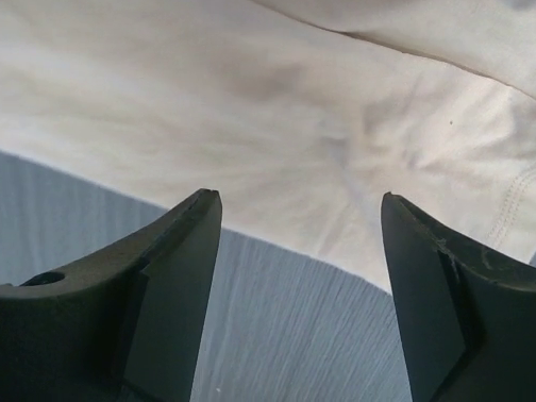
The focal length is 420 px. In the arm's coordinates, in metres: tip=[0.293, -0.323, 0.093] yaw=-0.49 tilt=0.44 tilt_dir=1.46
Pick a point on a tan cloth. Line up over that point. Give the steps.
Tan cloth: pixel (124, 72)
Going straight down, the gripper lands at: (327, 116)
Gap right in the image: about -0.110 m
Gap up in the image: about 0.019 m
Image right, in the arm's axes = (cos(yaw), sin(yaw)) = (cos(-0.49), sin(-0.49)) = (0.882, -0.471)
Image up, in the arm's axes = (-sin(yaw), cos(yaw)) = (0.471, 0.882)
Move = gap right * image right + gap up * image up = -0.110 * (0.882, -0.471) + 0.019 * (0.471, 0.882) = (-0.088, 0.069) m
Target = tip + move = (0.293, -0.323) + (-0.088, 0.069) = (0.205, -0.254) m
Distance to move = sqrt((-0.088)^2 + 0.069^2) = 0.112 m
Already lined up (within 0.02 m)? 0.112 >= 0.02, so no
